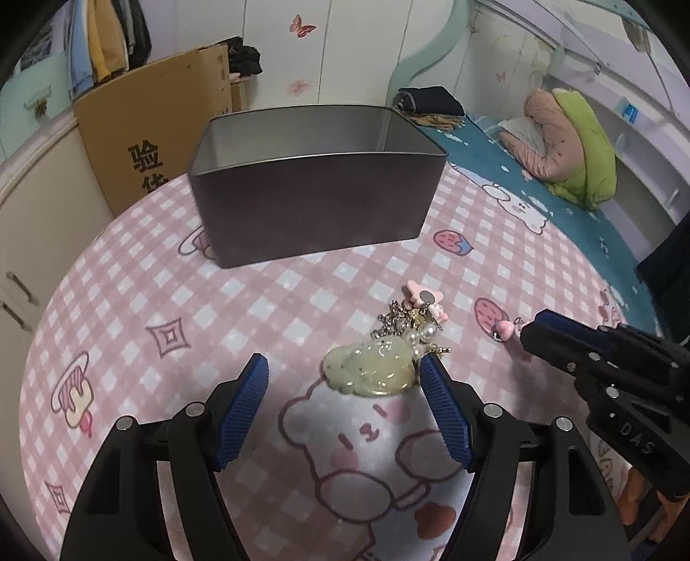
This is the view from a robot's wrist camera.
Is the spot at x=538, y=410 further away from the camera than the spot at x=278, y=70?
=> No
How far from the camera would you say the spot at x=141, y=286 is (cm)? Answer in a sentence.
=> The spot at x=141, y=286 sits about 14.1 cm away.
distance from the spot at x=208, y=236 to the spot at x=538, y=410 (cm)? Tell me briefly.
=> Roughly 22.0 cm.
